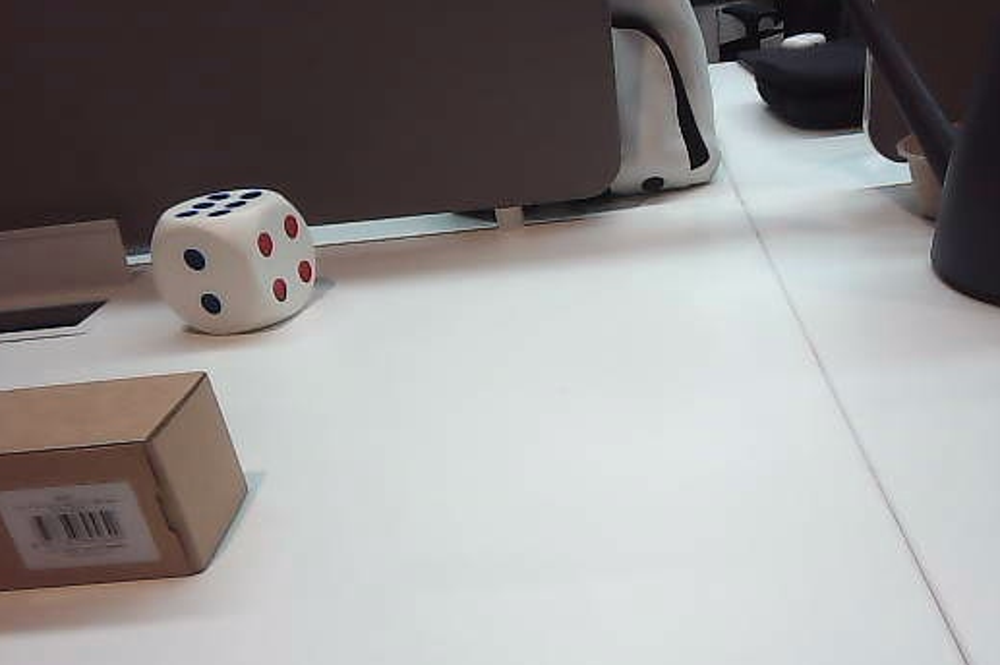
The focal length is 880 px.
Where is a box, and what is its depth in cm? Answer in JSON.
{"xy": [88, 482], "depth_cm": 35.6}
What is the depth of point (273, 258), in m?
0.604
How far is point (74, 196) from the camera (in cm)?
73.5
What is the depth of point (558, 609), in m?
0.335
